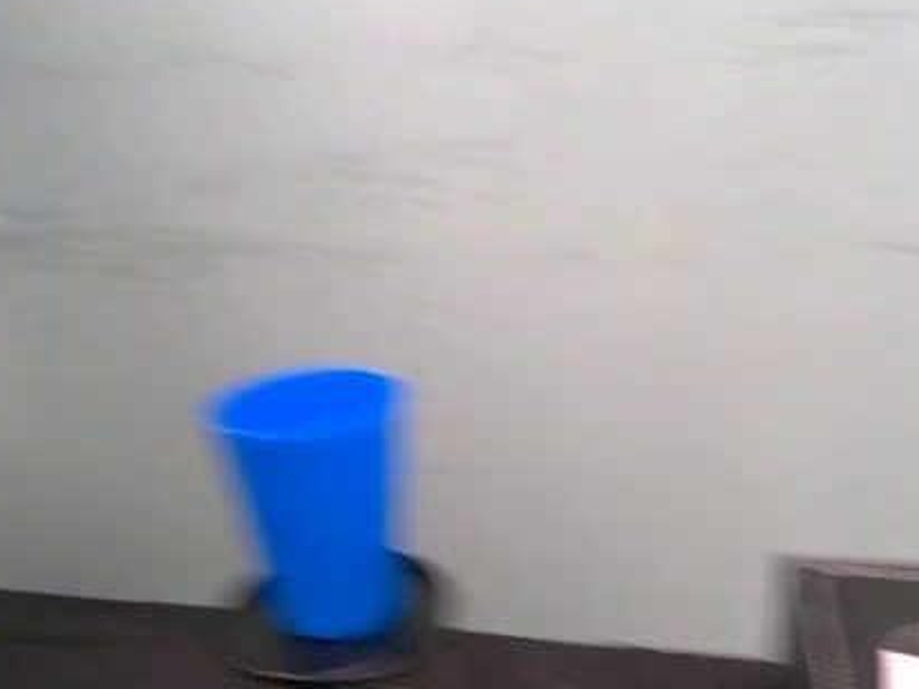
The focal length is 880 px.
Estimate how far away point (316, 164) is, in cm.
66.8
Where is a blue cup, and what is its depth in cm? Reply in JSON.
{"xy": [300, 475], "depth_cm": 27.0}
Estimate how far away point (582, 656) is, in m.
0.439
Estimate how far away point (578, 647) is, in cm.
44.6
